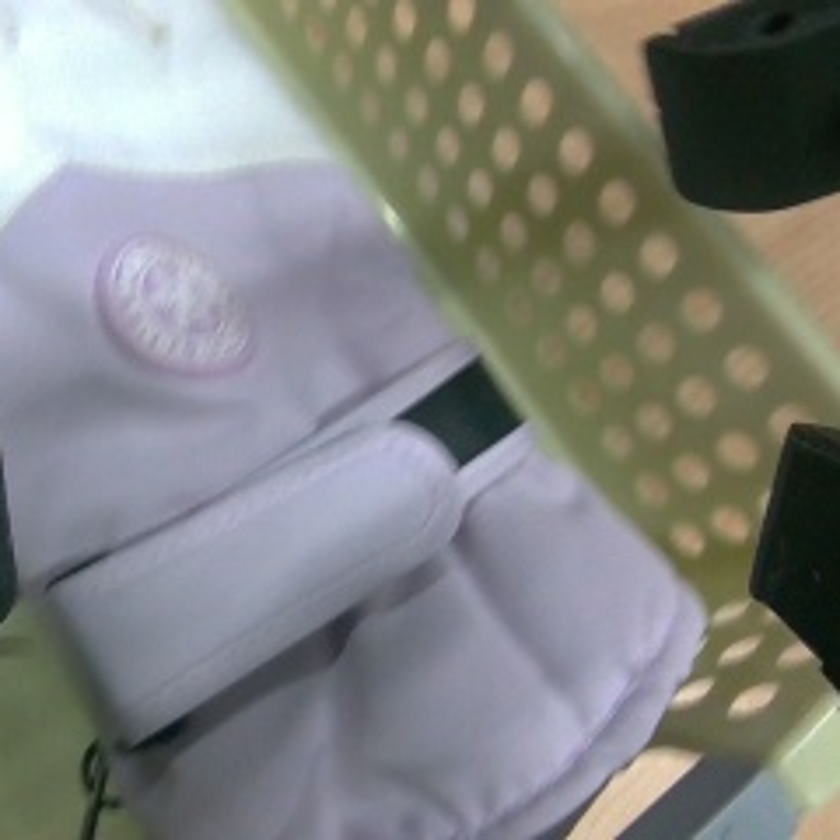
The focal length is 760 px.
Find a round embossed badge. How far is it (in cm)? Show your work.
Pixel: (173, 313)
Opposite edges: (115, 253), (231, 369)
Apparent size = √((231 − 115)² + (369 − 253)²) = 164 px
Physical size ≈ 2.9 cm
Depth = focal length × physical size ÷ apparent size = 760 × 2.9 ÷ 164 = 13.4 cm
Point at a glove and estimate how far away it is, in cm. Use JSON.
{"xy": [379, 631], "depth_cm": 13.4}
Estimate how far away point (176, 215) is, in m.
0.144
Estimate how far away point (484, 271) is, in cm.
21.5
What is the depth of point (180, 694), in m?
0.113
